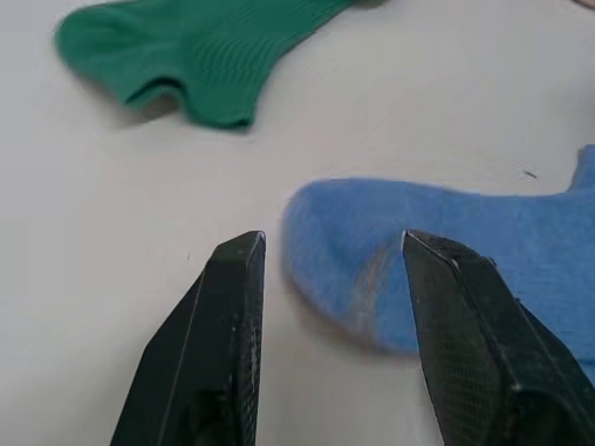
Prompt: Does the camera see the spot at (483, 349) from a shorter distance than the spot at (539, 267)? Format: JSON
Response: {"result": true}

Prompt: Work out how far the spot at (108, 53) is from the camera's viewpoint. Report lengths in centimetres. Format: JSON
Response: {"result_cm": 19.8}

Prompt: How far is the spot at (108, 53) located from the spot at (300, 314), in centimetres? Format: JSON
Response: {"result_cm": 14.3}

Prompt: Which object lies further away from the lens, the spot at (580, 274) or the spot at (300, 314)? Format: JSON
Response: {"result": "spot at (580, 274)"}

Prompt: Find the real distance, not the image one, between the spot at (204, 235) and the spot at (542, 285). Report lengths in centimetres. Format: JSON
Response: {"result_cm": 12.6}

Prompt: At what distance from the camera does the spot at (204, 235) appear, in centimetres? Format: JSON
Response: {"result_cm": 16.3}

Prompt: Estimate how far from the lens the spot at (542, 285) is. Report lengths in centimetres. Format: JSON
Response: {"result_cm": 17.4}

